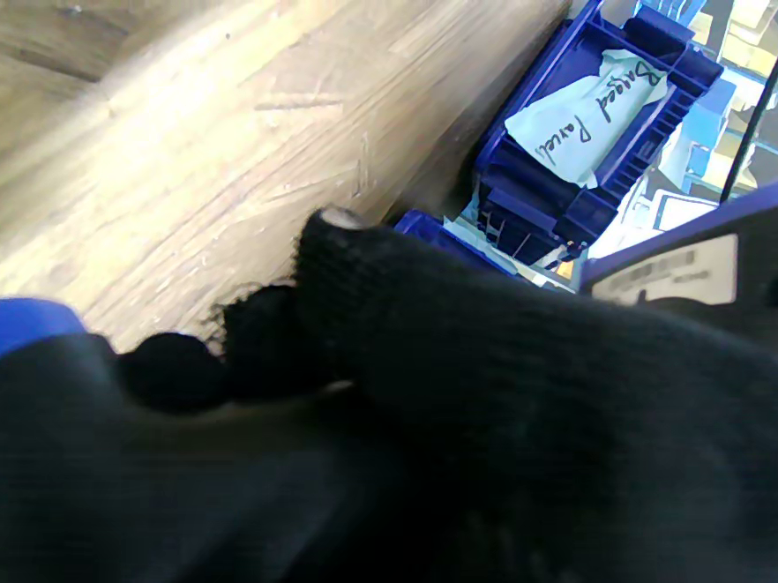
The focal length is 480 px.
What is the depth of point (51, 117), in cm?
9.9
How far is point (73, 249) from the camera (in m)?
0.13
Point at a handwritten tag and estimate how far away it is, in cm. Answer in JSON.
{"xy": [589, 115], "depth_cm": 43.8}
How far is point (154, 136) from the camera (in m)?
0.12
